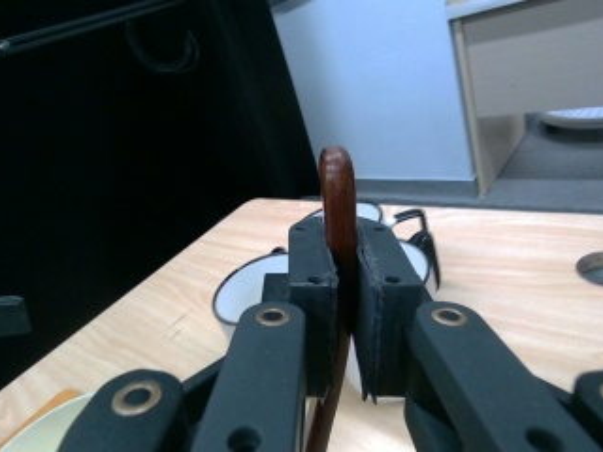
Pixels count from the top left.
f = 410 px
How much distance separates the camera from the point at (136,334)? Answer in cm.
Approximately 50cm.
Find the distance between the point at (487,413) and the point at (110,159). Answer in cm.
Approximately 149cm.
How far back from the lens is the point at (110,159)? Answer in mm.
Approximately 1366mm.
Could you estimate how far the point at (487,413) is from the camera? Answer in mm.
Approximately 49mm.
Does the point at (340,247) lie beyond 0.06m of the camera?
Yep.
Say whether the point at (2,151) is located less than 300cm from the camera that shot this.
Yep.
